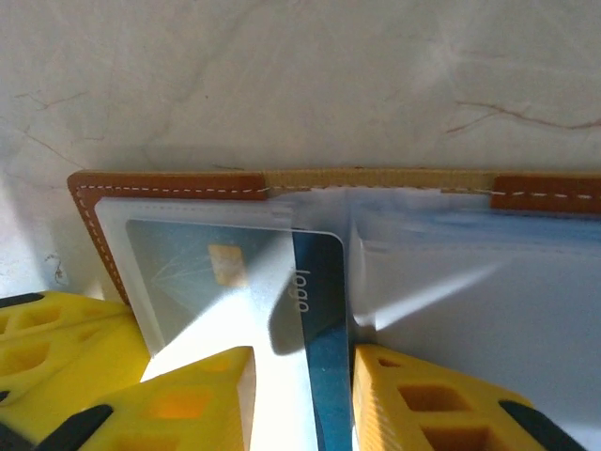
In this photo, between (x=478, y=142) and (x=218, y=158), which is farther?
(x=218, y=158)

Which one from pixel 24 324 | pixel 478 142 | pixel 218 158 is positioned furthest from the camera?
pixel 24 324

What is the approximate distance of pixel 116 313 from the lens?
0.114m

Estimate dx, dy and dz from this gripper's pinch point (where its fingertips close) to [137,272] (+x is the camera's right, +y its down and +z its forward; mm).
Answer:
(-44, -23, 5)

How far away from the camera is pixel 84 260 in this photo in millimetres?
124

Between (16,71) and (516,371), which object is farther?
(16,71)

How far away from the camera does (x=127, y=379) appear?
108mm

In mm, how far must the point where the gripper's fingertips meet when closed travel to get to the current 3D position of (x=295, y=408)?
18

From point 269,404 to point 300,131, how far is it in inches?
3.05

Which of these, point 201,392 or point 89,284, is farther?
point 89,284

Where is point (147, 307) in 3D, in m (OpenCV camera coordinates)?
(-0.042, 0.023, 0.104)

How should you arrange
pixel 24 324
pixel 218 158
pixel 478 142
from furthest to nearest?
pixel 24 324 > pixel 218 158 > pixel 478 142

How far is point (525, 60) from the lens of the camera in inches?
2.24

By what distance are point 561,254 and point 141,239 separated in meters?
0.089

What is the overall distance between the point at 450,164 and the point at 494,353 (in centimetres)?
4.0

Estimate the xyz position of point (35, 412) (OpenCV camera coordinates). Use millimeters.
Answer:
(-62, 44, 86)

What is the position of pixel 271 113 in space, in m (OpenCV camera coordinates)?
(-0.005, -0.023, 0.076)

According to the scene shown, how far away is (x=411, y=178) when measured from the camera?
0.228ft

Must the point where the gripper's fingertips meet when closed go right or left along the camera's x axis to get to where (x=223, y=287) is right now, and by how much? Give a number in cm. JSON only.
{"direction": "left", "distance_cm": 1.9}

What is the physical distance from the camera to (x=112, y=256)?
0.345ft

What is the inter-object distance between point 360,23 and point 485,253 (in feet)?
0.151

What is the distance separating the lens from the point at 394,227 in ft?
0.233

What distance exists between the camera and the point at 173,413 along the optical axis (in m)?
0.072

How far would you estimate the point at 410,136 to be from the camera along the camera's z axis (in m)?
0.068

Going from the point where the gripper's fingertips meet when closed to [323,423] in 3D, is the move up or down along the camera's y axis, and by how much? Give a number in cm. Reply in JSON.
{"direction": "down", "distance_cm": 1.9}
